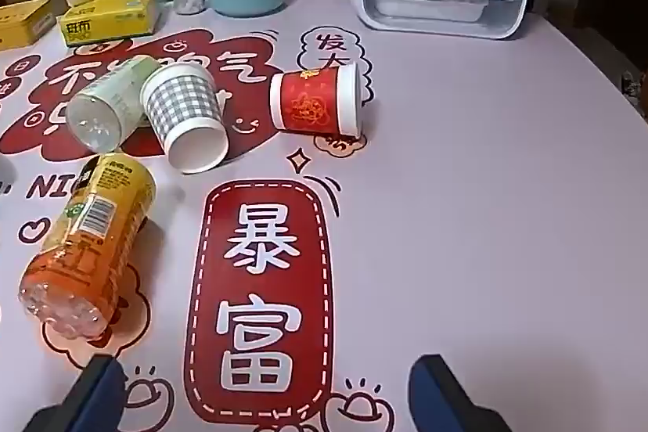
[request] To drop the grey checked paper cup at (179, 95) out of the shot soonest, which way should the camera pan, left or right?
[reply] Right
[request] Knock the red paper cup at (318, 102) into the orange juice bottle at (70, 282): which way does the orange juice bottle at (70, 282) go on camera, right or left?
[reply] Left
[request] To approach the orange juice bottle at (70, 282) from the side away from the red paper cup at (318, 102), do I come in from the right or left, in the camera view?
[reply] Left
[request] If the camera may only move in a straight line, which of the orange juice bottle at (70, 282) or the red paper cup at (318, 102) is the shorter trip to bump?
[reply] The orange juice bottle
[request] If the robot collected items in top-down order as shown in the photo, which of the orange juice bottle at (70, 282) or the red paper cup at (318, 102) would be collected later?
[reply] The orange juice bottle
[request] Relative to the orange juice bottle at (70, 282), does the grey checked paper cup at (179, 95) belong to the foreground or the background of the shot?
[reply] The background
